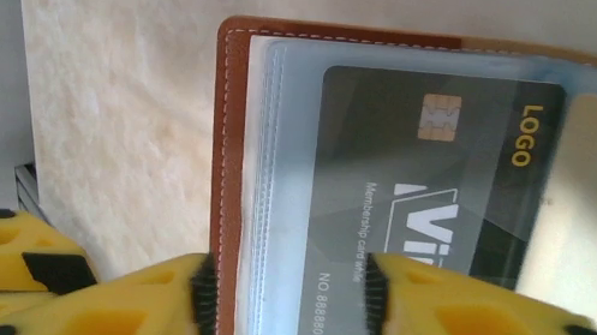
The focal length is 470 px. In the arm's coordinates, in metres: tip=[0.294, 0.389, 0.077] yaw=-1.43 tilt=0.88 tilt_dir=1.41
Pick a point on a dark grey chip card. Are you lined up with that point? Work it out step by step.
Dark grey chip card: pixel (433, 189)
Going straight down, the gripper lands at: (380, 229)
Gap right in the image: about 0.008 m
Gap up in the image: about 0.011 m
Image right, in the arm's axes = (cos(yaw), sin(yaw)) = (cos(-1.43), sin(-1.43)) = (0.140, -0.990)
Image up, in the arm's axes = (-sin(yaw), cos(yaw)) = (0.990, 0.140)
Move = gap right * image right + gap up * image up = 0.008 * (0.140, -0.990) + 0.011 * (0.990, 0.140) = (0.012, -0.006) m
New position = tip + move = (0.294, 0.389) + (0.012, -0.006) = (0.306, 0.383) m
Length of the move = sqrt(0.012^2 + (-0.006)^2) = 0.013 m
Lined up (within 0.02 m)? 0.013 < 0.02, so yes
